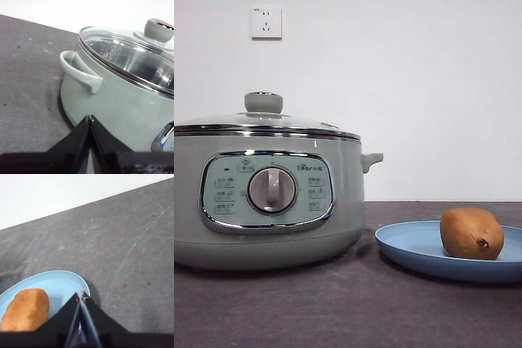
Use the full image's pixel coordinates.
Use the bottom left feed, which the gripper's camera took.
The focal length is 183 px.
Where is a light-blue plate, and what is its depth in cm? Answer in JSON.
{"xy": [56, 284], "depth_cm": 35.5}
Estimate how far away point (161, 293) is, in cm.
26.7
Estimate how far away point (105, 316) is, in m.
0.09
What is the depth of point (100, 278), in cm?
34.0
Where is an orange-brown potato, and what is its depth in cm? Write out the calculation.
Pixel: (25, 310)
Endpoints: (6, 309), (48, 309)
Apparent size = 48 - 6 = 42 px
Physical size ~ 6.0 cm
Depth = focal length * physical size / apparent size = 183 * 6.0 / 42 = 26.1 cm
